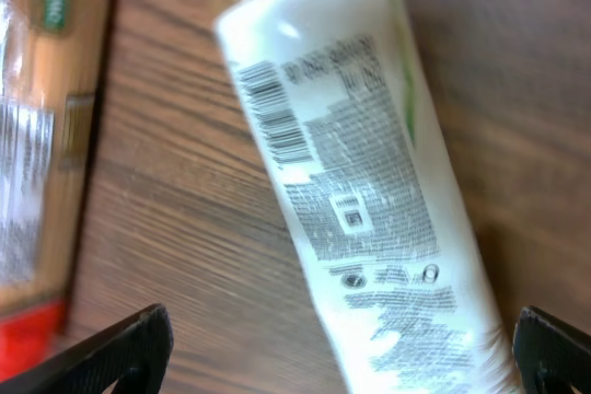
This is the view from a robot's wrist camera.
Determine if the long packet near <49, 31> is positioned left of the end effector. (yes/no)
yes
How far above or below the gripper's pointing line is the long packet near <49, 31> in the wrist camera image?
Move 72 mm up.
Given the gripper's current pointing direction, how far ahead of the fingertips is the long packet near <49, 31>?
55 mm more.
